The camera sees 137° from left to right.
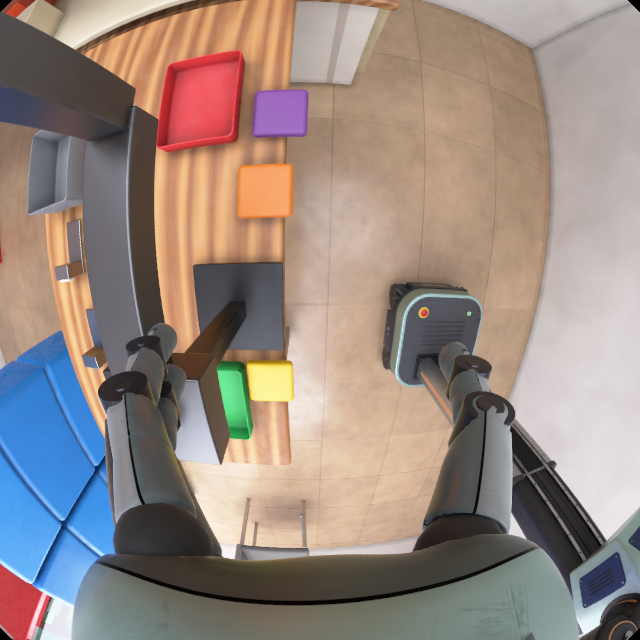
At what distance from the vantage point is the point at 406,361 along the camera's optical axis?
1.14 m

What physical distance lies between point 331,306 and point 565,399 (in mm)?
1514

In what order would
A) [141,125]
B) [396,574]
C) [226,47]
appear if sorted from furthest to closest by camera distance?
[226,47] → [141,125] → [396,574]

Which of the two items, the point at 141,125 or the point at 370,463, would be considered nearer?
the point at 141,125

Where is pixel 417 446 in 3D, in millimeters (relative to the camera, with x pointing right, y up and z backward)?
(700, -909, -1688)

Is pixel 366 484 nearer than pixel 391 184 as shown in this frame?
No

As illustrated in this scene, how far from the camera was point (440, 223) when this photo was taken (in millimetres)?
1174

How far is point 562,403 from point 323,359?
1.50 m

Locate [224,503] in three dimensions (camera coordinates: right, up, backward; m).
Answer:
(-0.836, -1.607, -1.857)

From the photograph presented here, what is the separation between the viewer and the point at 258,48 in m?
0.30

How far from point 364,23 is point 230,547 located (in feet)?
13.48

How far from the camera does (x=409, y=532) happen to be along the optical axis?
7.432 ft

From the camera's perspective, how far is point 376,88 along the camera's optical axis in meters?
0.92

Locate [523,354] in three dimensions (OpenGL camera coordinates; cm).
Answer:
(142.3, -24.1, -148.4)

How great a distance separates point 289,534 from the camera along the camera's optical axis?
209.7 centimetres

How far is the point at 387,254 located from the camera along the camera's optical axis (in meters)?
1.22

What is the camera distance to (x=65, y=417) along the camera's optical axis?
0.66 metres

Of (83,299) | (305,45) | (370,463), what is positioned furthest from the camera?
(370,463)

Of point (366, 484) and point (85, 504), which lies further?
point (366, 484)

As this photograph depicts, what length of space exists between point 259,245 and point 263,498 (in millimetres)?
2147

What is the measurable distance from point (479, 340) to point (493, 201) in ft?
2.67

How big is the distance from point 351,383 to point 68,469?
1470 mm

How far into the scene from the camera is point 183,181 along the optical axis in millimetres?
382
